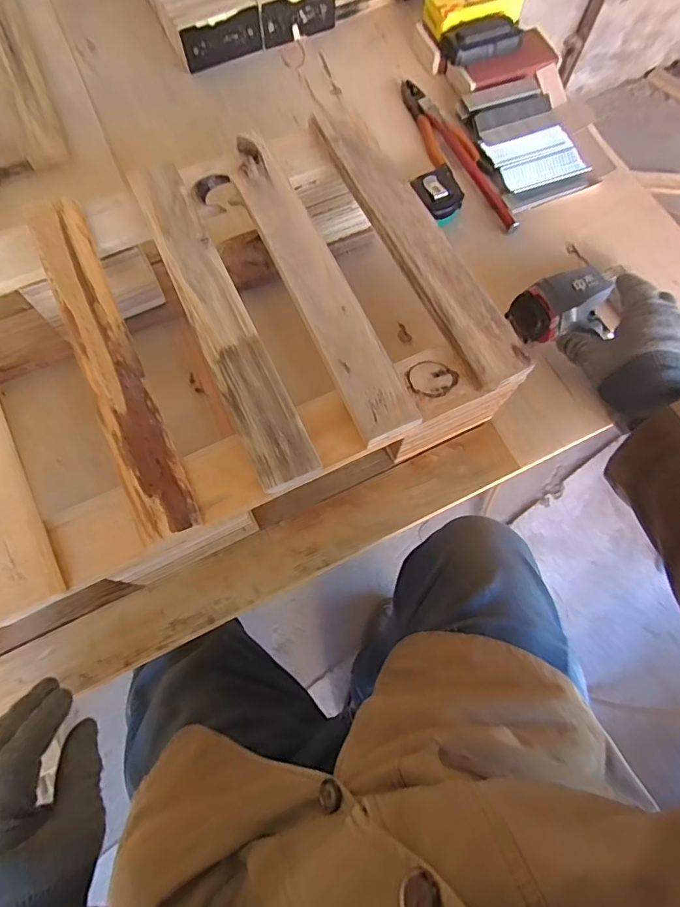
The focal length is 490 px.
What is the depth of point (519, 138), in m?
0.635
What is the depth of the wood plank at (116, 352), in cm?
41.4
